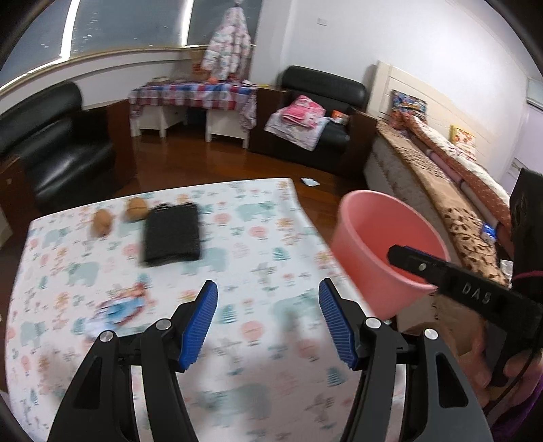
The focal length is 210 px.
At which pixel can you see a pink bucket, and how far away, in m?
(369, 221), 0.402 m

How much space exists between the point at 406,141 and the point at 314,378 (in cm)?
148.7

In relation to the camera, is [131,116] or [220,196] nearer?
[220,196]

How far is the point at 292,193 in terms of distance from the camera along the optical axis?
36.6cm

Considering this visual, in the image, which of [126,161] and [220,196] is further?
[126,161]

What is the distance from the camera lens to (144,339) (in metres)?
0.061

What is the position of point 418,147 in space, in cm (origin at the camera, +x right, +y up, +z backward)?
(101.4, 56.3, -107.1)

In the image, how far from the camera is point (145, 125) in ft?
5.531

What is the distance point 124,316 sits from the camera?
159 millimetres

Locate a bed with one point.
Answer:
(451, 190)

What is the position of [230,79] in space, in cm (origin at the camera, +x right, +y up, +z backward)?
(-36.7, 141.1, -155.1)

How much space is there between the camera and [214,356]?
0.552ft

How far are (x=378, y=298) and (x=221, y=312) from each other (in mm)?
210

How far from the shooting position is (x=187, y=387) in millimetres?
139

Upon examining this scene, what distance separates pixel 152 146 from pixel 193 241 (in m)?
1.836

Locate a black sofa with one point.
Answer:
[57,143]

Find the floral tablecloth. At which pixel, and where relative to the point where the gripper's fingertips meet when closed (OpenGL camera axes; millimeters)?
(237,258), offset (-40, 1, -128)

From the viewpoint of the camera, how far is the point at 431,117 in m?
1.389

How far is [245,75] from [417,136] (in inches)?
67.03

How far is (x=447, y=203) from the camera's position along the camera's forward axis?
516 mm

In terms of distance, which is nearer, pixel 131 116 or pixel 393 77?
pixel 393 77
